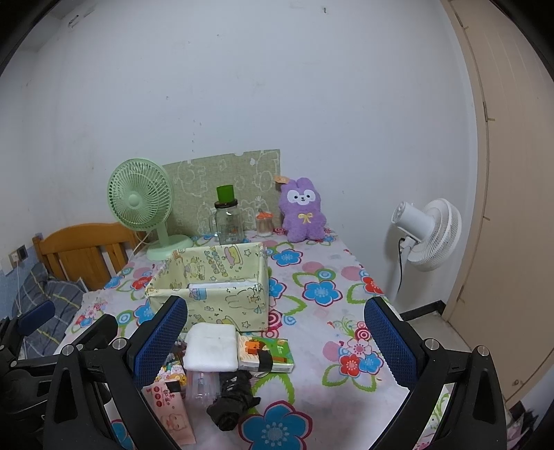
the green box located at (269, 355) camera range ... 24.6 cm.
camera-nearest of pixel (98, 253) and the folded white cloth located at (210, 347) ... The folded white cloth located at (210, 347).
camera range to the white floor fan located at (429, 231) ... 62.0 cm.
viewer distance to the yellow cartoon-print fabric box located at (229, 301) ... 29.8 cm.
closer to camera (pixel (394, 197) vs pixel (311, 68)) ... Pixel (311, 68).
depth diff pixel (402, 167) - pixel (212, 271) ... 29.4 cm.
